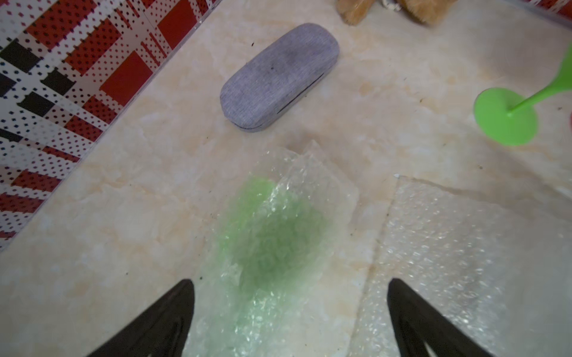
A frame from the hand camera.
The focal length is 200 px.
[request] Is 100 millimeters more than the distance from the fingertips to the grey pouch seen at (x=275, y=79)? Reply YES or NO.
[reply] NO
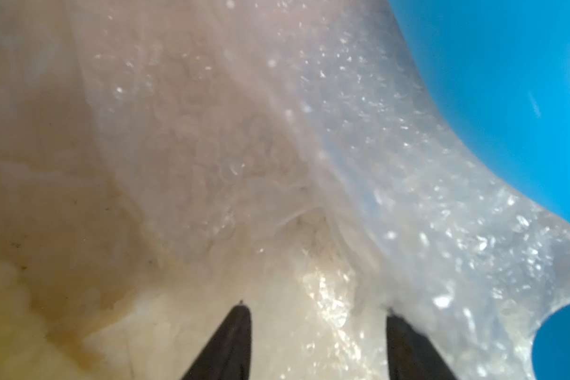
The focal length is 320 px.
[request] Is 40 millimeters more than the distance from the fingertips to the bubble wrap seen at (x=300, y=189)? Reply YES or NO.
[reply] NO
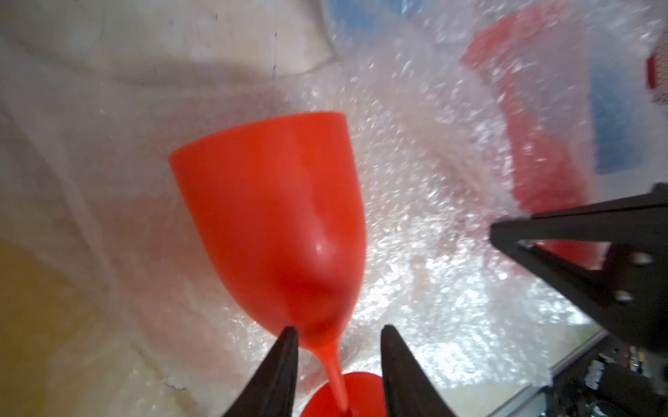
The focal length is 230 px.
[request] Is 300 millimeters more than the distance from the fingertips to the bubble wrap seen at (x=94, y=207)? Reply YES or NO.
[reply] YES
